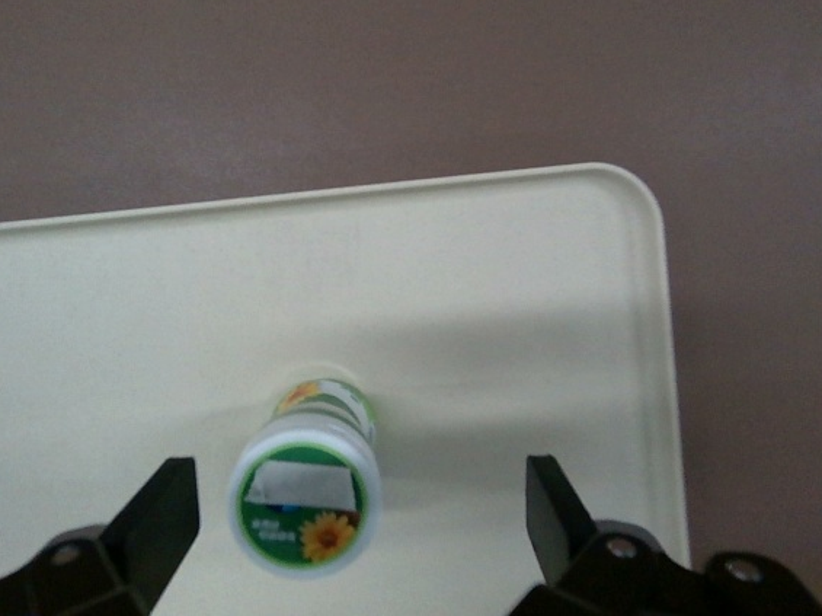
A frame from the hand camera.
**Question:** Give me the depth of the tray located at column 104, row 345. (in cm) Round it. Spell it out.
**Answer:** twenty-eight centimetres

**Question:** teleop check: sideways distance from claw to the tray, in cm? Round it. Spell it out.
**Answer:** left: fourteen centimetres

